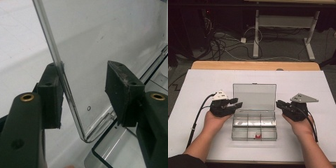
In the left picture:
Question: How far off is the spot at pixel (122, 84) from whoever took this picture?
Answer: 7.9 centimetres

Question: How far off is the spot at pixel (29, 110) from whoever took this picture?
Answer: 6.2 centimetres

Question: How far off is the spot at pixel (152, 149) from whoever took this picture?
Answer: 6.4 centimetres

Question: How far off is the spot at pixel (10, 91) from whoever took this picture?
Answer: 16.5 centimetres

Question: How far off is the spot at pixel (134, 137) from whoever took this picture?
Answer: 15.9 centimetres

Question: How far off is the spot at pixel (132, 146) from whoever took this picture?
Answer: 15.2 centimetres

